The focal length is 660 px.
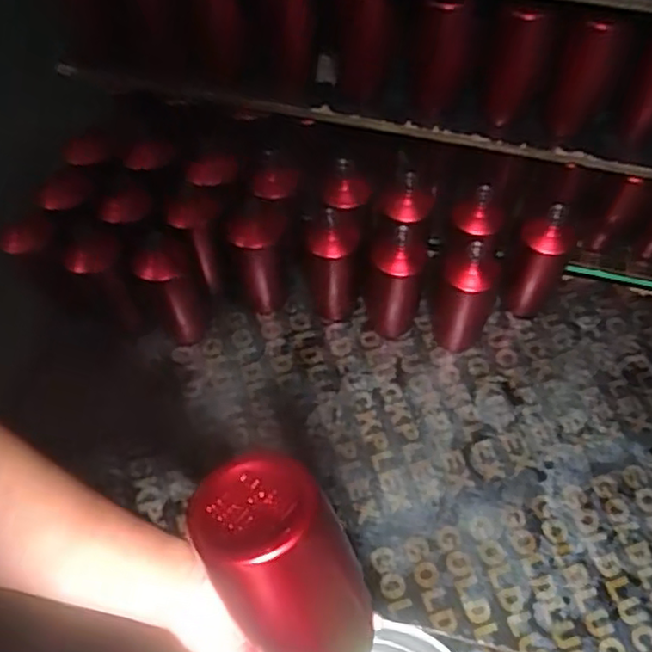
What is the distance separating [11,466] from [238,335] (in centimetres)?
68.9

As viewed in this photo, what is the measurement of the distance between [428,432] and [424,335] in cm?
16.5

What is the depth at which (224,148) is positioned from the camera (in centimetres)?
106.5

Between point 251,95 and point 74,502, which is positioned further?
point 251,95

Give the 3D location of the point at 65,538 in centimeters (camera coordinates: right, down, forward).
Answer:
(-15.6, 13.0, 39.1)

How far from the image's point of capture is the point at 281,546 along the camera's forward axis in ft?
1.07

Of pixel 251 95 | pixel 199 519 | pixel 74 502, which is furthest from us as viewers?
pixel 251 95

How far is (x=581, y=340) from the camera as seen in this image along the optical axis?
103.1 centimetres

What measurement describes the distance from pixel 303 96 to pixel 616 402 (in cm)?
63.5

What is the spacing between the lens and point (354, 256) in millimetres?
1002

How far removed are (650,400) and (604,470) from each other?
0.456 ft

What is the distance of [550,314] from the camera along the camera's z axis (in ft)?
3.46

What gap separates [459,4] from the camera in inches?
32.13

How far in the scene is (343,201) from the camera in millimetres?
975

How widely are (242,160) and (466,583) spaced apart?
2.277 ft

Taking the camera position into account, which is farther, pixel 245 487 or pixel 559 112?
pixel 559 112

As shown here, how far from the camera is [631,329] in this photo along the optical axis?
1028mm

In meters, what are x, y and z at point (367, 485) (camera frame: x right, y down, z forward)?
(0.060, 0.231, 0.922)

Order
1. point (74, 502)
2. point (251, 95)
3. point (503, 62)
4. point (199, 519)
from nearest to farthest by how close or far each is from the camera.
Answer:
point (199, 519) < point (74, 502) < point (503, 62) < point (251, 95)

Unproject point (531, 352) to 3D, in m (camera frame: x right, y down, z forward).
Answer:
(0.319, 0.046, 1.026)

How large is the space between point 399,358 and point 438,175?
28.7 centimetres

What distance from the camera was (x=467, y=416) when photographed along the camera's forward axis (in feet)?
3.18
